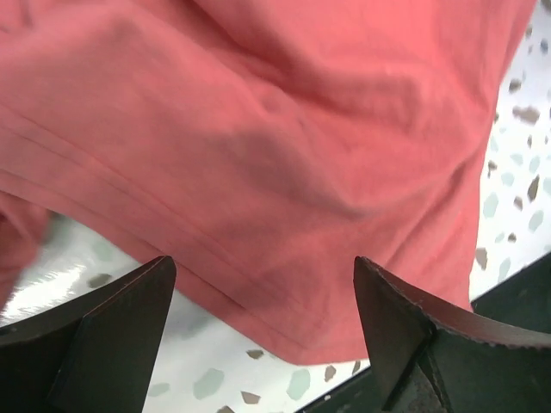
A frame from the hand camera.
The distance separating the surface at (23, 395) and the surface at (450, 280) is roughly 24.9 cm.
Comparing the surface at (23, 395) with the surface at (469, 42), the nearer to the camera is the surface at (23, 395).
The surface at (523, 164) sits 26.1 cm from the camera.
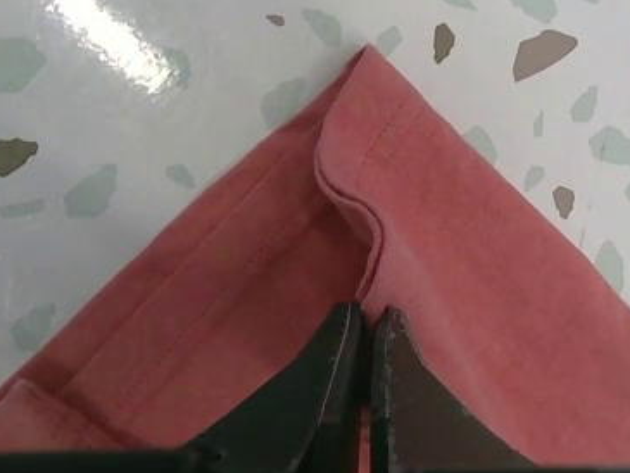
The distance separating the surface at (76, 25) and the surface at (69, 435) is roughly 10.6 cm.
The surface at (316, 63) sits 19.7 cm from the camera.
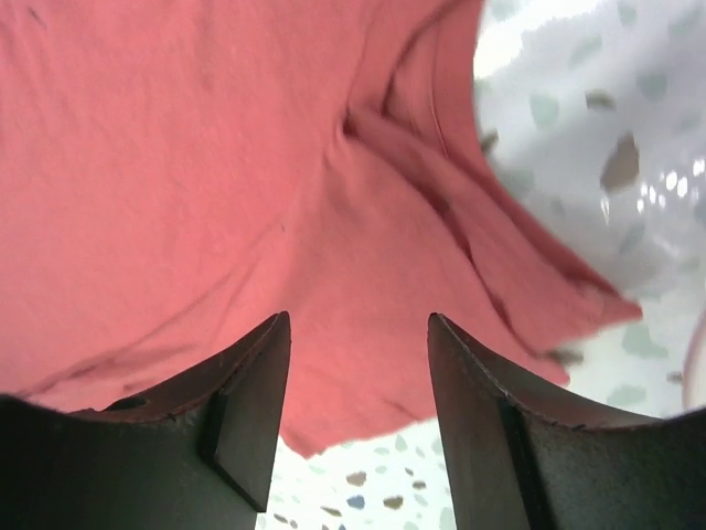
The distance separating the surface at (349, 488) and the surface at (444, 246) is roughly 21.0 cm.
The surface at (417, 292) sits 22.7 cm from the camera.
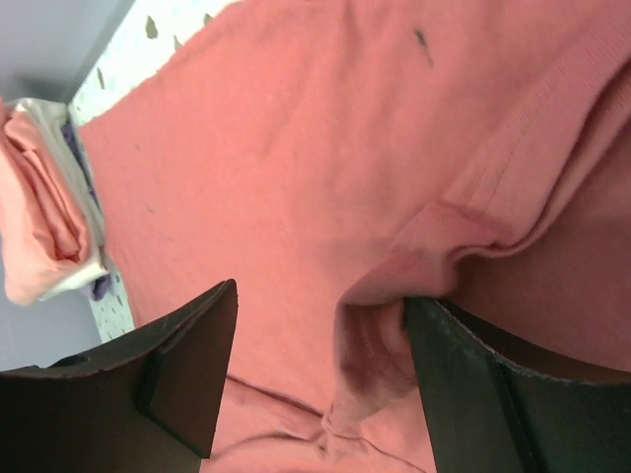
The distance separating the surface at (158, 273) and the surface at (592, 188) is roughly 35.1 cm.
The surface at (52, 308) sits 65.6 cm from the camera.
